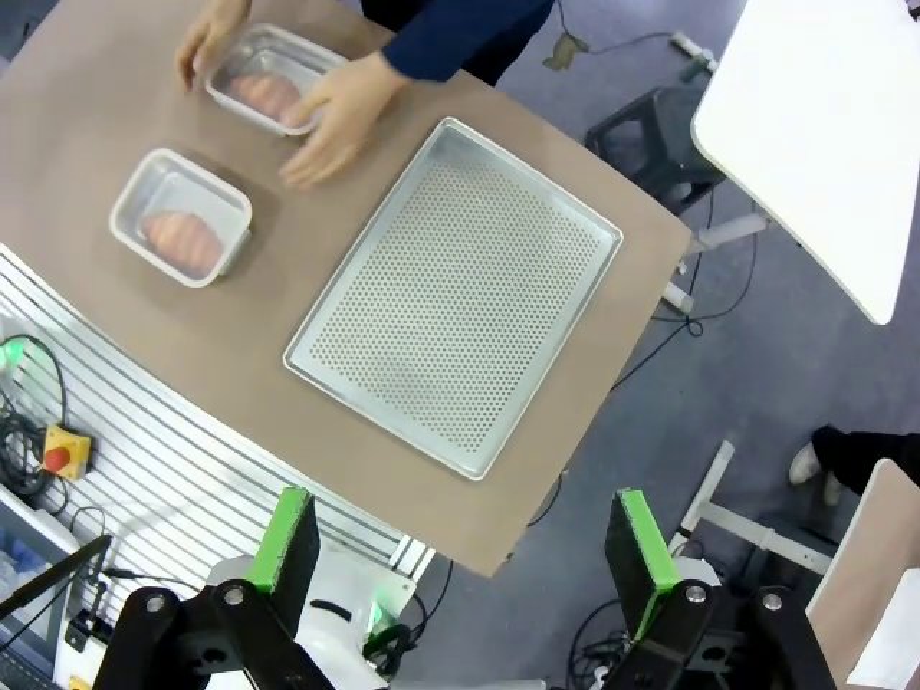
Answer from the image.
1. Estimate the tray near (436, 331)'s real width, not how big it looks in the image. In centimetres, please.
30.5 cm
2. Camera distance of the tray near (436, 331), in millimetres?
678 mm
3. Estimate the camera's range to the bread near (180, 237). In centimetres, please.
58.8 cm
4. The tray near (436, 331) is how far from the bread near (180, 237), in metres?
0.359 m
